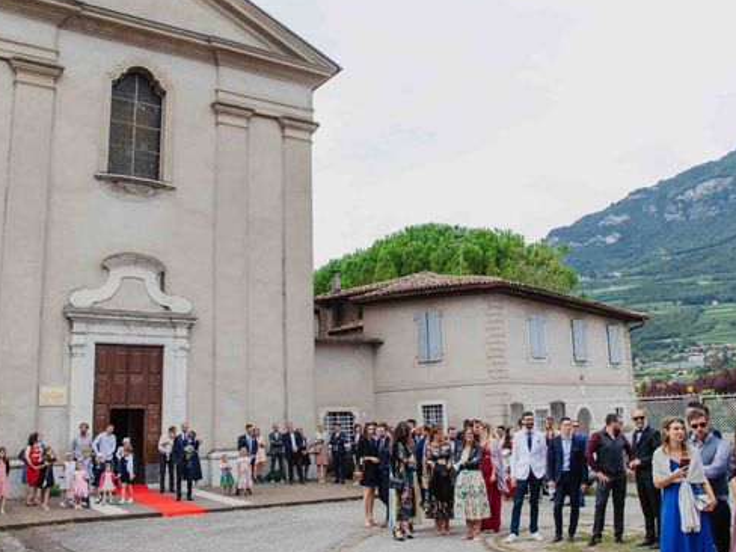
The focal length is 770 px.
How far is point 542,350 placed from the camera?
25272 millimetres

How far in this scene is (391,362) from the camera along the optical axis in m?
24.9

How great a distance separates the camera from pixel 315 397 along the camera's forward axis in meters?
23.2

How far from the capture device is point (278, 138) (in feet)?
72.5

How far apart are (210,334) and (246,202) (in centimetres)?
379

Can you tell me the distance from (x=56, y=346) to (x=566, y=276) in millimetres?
31978

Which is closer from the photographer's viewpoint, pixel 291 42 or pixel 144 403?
pixel 144 403

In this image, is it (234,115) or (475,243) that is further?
(475,243)

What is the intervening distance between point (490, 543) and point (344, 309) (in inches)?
702

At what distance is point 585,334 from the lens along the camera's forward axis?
27825 millimetres

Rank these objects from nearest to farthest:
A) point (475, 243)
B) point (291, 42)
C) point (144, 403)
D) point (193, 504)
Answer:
point (193, 504) → point (144, 403) → point (291, 42) → point (475, 243)

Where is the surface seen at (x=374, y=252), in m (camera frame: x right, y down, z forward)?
(0.41, -1.40, 46.24)

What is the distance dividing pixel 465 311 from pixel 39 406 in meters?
12.6

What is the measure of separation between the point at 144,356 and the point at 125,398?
3.59 ft

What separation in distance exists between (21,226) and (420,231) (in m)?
31.5

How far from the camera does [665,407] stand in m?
23.9

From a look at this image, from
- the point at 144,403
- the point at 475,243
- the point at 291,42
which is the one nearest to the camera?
the point at 144,403

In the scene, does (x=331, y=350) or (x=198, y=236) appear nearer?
(x=198, y=236)

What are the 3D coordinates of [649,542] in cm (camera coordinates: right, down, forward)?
(366, 347, 1007)

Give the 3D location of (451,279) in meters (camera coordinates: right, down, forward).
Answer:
(2.79, 0.12, 25.68)

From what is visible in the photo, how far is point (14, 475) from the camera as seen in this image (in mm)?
16355

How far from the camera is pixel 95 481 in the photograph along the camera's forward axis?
1638cm

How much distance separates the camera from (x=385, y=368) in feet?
81.8
